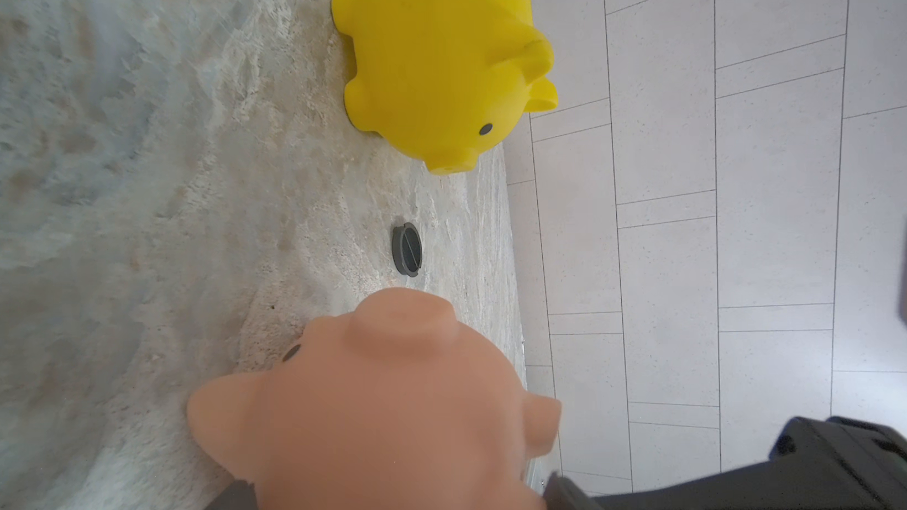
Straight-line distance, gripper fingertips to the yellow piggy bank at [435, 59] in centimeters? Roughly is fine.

around 18 cm

